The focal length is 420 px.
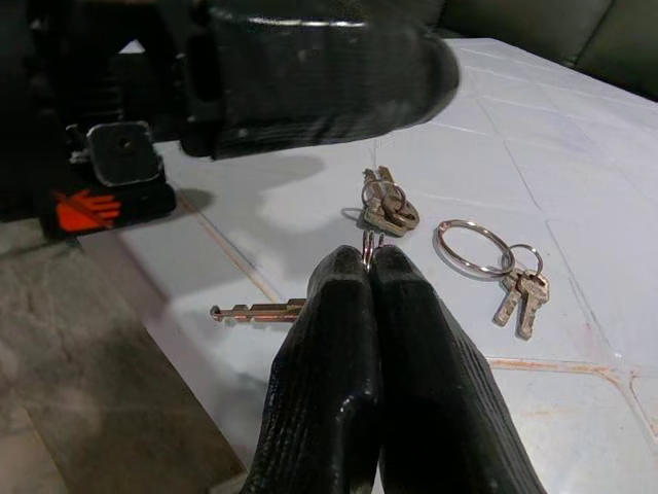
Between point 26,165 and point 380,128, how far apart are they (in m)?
0.072

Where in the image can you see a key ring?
(367, 246)

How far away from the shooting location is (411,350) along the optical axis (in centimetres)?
6.3

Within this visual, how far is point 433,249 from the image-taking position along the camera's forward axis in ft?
0.647

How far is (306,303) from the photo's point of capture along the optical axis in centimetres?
7.6

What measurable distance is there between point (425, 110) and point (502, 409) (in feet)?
0.234

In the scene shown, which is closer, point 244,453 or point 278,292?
point 244,453

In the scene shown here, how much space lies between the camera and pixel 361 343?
63 millimetres

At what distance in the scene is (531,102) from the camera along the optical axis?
442mm

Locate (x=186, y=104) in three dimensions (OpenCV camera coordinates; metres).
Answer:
(-0.022, -0.022, 0.064)

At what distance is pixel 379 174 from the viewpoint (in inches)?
9.39

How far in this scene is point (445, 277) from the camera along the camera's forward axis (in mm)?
184

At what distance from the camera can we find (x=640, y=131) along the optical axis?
45.2 centimetres

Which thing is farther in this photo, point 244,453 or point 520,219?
point 520,219

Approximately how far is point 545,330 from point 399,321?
133mm

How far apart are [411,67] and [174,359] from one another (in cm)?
10.7

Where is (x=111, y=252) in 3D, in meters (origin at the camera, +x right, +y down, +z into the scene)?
(-0.081, 0.003, 0.156)

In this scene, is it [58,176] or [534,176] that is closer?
[58,176]
